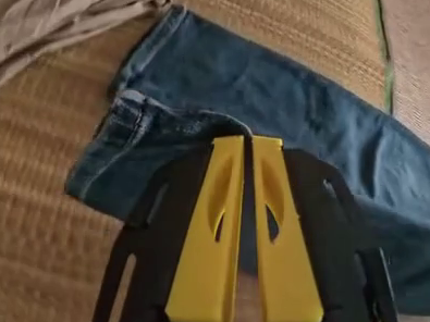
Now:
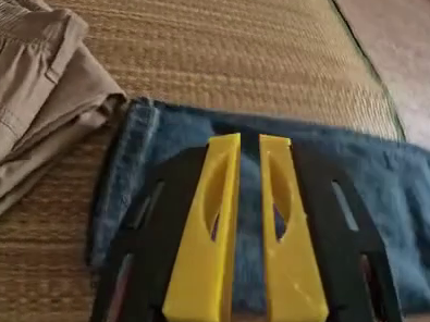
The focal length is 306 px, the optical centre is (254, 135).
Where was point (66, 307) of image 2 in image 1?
[84, 111]
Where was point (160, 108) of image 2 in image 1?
[189, 16]
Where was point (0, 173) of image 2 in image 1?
[75, 19]
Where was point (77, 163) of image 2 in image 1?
[125, 31]
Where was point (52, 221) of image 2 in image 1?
[97, 59]
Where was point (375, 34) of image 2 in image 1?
[406, 25]
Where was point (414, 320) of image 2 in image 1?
hidden
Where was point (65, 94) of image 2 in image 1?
out of view
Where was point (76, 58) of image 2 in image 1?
out of view
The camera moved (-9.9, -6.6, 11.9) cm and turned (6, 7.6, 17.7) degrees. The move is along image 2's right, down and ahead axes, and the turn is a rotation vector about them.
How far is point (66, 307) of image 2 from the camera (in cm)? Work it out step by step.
Same point in image 1: (84, 111)
Lens distortion: too large to triangulate
Depth by eye ≈ 20.9 cm
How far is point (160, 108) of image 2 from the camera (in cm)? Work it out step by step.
Same point in image 1: (189, 16)
Lens distortion: too large to triangulate
Depth by eye ≈ 32.2 cm
